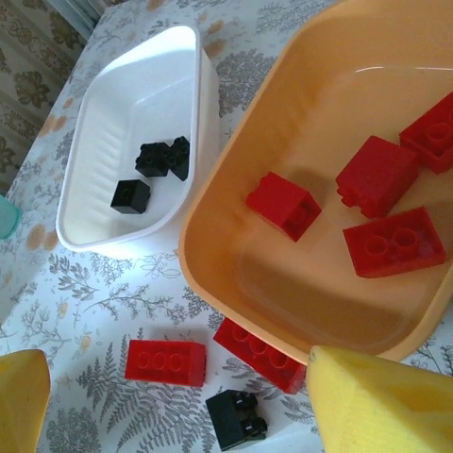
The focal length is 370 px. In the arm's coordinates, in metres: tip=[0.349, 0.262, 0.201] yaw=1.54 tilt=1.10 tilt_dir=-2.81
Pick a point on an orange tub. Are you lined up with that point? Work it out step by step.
Orange tub: at (312, 274)
Going straight down, the gripper lands at: (347, 410)
Gap right in the picture ≈ -0.002 m
Gap up in the picture ≈ 0.089 m
Picture right, in the arm's axes = (cos(yaw), sin(yaw)) = (cos(1.54), sin(1.54)) = (0.031, 1.000)
Picture up, in the arm's axes = (-sin(yaw), cos(yaw)) = (-1.000, 0.031)
Move = gap right × picture right + gap up × picture up = -0.002 × (0.031, 1.000) + 0.089 × (-1.000, 0.031) = (-0.089, 0.001) m
New position = tip + move = (0.349, 0.262) + (-0.089, 0.001) = (0.260, 0.263) m
Length of the move = √((-0.089)² + 0.001²) = 0.089 m
Lined up (within 0.02 m)? 0.089 ≥ 0.02, so no
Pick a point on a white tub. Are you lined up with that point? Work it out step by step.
White tub: at (142, 104)
Going straight down, the gripper lands at: (347, 410)
Gap right in the picture ≈ -0.156 m
Gap up in the picture ≈ 0.359 m
Picture right, in the arm's axes = (cos(yaw), sin(yaw)) = (cos(1.54), sin(1.54)) = (0.031, 1.000)
Picture up, in the arm's axes = (-sin(yaw), cos(yaw)) = (-1.000, 0.031)
Move = gap right × picture right + gap up × picture up = -0.156 × (0.031, 1.000) + 0.359 × (-1.000, 0.031) = (-0.364, -0.145) m
New position = tip + move = (0.349, 0.262) + (-0.364, -0.145) = (-0.015, 0.117) m
Length of the move = √((-0.364)² + (-0.145)²) = 0.392 m
Lined up (within 0.02 m)? 0.392 ≥ 0.02, so no
